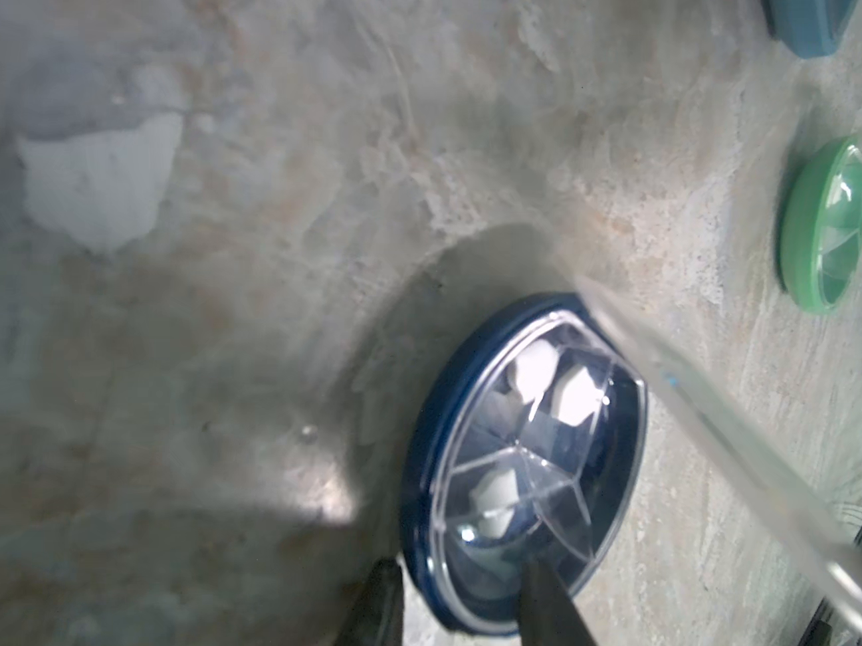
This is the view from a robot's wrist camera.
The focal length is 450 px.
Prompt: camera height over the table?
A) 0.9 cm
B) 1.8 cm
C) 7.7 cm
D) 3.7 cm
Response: C

